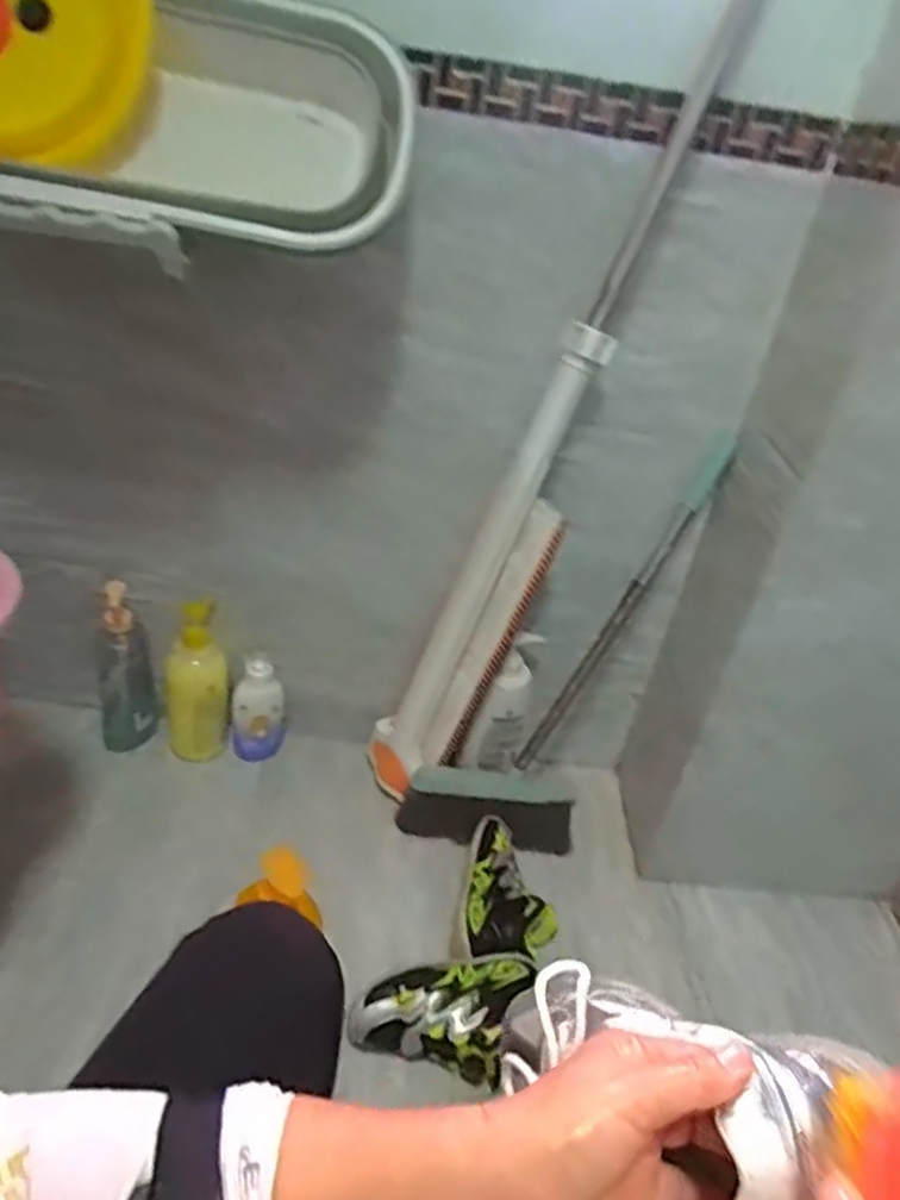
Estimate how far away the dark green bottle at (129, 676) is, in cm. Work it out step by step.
Endpoints: (120, 581), (132, 750)
Actual span ≈ 24.3 cm
Apparent span = √((132 - 120)² + (750 - 581)²) = 169 px
Focal length ≈ 770 px
Distance from the camera = focal length · actual span / apparent span = 770 · 24.3 / 169 = 110.7 cm
